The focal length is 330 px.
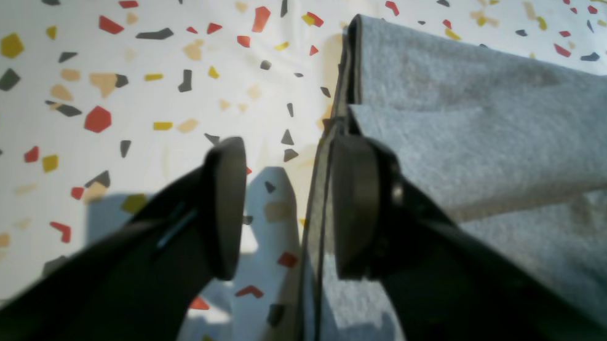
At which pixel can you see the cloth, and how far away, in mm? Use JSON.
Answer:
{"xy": [513, 144], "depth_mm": 181}

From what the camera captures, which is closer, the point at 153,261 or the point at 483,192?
the point at 153,261

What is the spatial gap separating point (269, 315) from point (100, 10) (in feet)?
0.625

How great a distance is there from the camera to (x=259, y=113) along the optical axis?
18.4 centimetres

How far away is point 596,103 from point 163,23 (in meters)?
0.262

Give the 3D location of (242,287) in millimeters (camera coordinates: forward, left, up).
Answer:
(150, 28, -54)

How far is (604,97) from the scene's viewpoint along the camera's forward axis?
208 millimetres

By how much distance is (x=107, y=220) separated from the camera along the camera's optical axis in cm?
15.0

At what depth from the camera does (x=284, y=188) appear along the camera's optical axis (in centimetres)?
17.1

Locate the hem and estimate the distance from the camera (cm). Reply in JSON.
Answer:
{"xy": [319, 237], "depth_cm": 15.1}

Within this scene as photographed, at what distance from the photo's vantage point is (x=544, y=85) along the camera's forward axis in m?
0.210

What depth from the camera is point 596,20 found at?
269 mm

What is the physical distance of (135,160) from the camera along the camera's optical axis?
0.532ft

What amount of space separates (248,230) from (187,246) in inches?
3.07

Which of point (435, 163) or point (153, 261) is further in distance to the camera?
point (435, 163)

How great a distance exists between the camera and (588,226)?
18.4cm

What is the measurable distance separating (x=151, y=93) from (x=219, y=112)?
1.45 inches

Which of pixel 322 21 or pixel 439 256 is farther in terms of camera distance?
pixel 322 21

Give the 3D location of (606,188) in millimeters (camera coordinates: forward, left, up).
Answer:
(193, -175, -11)
